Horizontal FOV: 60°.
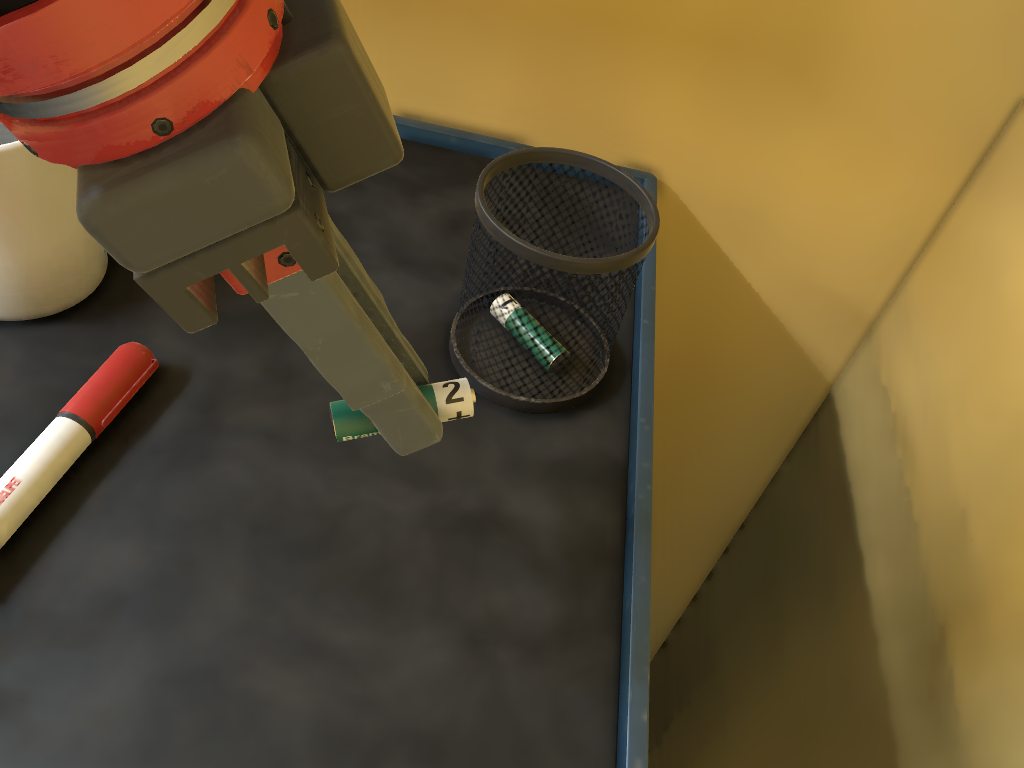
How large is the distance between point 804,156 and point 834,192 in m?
0.035

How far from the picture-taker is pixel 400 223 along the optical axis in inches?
20.14

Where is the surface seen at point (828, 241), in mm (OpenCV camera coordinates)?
(216, -97, 604)

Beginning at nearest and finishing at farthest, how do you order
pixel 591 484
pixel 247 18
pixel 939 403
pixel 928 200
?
pixel 247 18 < pixel 591 484 < pixel 939 403 < pixel 928 200

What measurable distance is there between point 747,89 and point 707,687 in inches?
22.14

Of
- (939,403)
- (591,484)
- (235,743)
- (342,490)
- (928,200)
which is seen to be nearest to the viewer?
(235,743)

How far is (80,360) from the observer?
405mm

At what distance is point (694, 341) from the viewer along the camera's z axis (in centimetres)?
68.5

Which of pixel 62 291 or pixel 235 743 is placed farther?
pixel 62 291

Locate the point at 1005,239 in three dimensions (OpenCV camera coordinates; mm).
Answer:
(281, -82, 505)

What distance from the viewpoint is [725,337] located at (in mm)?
678

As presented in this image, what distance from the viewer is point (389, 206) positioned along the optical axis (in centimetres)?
52.0

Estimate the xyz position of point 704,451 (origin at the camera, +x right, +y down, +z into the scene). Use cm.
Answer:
(16.9, 5.9, 77.6)

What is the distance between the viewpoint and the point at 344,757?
30.9 centimetres

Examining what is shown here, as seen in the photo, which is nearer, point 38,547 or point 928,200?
point 38,547

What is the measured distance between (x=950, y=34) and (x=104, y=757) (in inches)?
21.13

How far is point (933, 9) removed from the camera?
19.18 inches

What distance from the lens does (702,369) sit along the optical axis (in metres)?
0.705

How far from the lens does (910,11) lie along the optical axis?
0.489 meters

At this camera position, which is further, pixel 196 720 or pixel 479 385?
pixel 479 385

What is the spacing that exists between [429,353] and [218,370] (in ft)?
0.333

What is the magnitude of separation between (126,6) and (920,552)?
0.511 m

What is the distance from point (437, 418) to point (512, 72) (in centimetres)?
32.0
